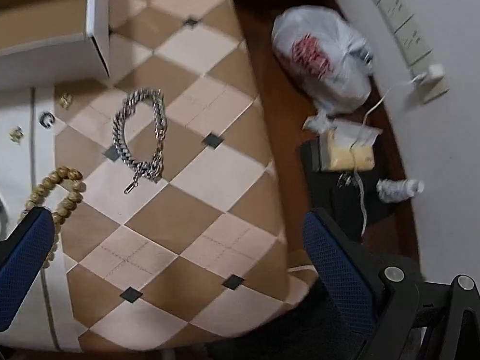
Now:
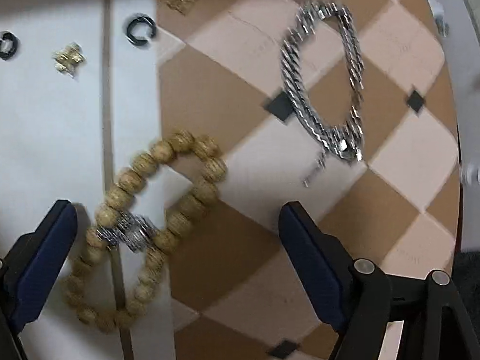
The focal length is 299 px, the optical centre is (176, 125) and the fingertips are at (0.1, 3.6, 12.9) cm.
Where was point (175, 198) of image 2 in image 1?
[61, 199]
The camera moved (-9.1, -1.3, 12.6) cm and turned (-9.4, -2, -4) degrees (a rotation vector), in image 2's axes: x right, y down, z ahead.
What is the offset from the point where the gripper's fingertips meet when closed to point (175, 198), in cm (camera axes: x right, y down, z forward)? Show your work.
Same point in image 1: (61, 199)
Lens distortion: too large to triangulate
Estimated depth ≈ 12.0 cm
Right of the camera = (x - centre x) × depth / focal length = (175 - 176) × 12.0 / 299 = 0.0 cm
Down from the camera = (y - centre y) × depth / focal length = (198 - 125) × 12.0 / 299 = 2.9 cm
Offset = (right, down, depth) - fingertips = (0.0, 2.9, 12.0) - (0.1, 3.6, 12.9) = (-0.1, -0.7, -0.9) cm
Would the fingertips close on that exact spot? yes
